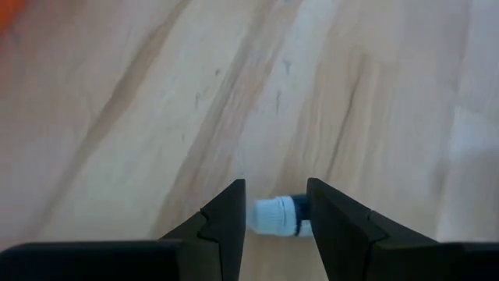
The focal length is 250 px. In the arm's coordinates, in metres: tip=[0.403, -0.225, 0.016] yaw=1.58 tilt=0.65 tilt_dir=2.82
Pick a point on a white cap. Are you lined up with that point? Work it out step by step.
White cap: pixel (273, 216)
Going straight down, the gripper lands at: (263, 190)
Gap right in the picture: about 0.000 m
Gap up in the picture: about -0.012 m
Picture right, in the arm's axes = (cos(yaw), sin(yaw)) = (cos(1.58), sin(1.58)) = (-0.009, 1.000)
Picture up, in the arm's axes = (-sin(yaw), cos(yaw)) = (-1.000, -0.009)
Move = gap right * picture right + gap up * picture up = 0.000 * (-0.009, 1.000) + (-0.012) * (-1.000, -0.009) = (0.012, 0.000) m
New position = tip + move = (0.403, -0.225) + (0.012, 0.000) = (0.415, -0.225) m
Distance to move = sqrt(0.012^2 + 0.000^2) = 0.012 m
Lined up (within 0.02 m)? 0.012 < 0.02, so yes
